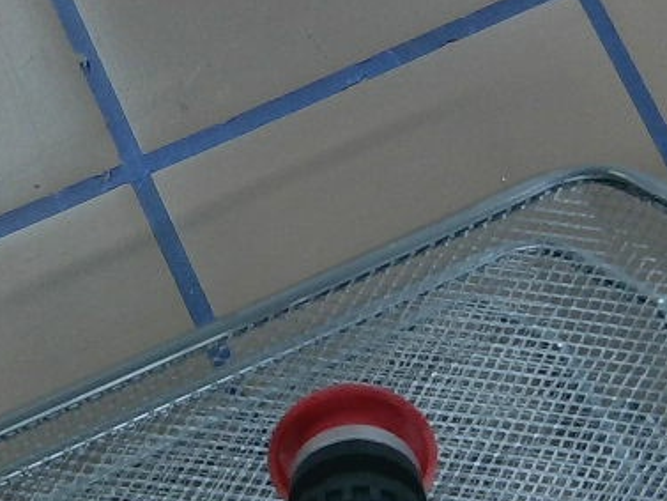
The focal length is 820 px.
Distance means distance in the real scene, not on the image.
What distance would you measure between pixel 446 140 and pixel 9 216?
211 mm

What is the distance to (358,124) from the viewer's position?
403mm

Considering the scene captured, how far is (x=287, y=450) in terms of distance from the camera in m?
0.211

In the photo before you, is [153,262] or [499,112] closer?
[153,262]

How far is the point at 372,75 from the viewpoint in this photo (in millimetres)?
409

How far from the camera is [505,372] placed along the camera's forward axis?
0.377 m

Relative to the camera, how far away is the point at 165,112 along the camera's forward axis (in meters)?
0.398

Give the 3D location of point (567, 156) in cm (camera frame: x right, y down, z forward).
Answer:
(11.3, -4.5, 40.8)

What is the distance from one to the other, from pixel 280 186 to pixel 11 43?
14.8 centimetres

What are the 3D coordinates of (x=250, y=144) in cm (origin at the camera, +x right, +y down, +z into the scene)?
(-4.0, -5.1, 39.8)

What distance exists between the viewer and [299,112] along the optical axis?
402 millimetres

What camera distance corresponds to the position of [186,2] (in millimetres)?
409

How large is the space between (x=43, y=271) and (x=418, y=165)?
0.184m

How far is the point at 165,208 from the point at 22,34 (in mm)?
112

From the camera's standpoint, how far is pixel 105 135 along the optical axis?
39.3cm

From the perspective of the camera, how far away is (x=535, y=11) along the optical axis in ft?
1.383

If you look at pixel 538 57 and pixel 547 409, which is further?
pixel 538 57

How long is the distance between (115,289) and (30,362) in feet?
0.166

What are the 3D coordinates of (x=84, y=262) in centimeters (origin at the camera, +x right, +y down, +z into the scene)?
(-11.7, 0.6, 38.1)

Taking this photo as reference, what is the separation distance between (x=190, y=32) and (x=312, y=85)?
65 millimetres

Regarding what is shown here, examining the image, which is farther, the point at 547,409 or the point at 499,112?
the point at 499,112
